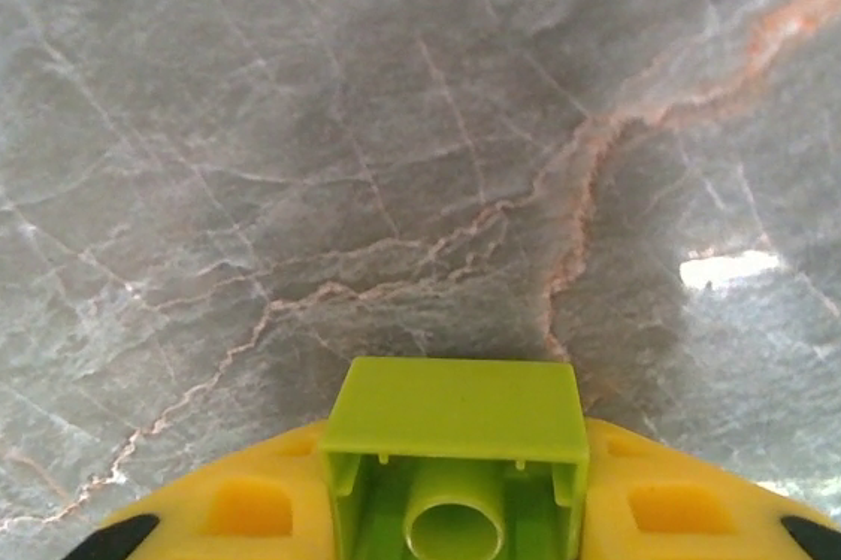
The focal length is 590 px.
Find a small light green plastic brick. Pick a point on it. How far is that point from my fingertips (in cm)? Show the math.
Where the fingertips would meet: at (468, 450), depth ≈ 9.3 cm
Small light green plastic brick: at (421, 501), depth ≈ 7.7 cm
Forward = object depth - fingertip depth = 7.7 - 9.3 = -1.6 cm
Right of the fingertips ≈ -0.6 cm
Down from the fingertips ≈ 0.1 cm
Total distance = sqrt(forward^2 + right^2 + down^2) = sqrt((-1.6)^2 + (-0.6)^2 + 0.1^2) = 1.7 cm
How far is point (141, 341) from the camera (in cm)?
9.3
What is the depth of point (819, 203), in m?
0.077
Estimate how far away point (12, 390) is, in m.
0.098
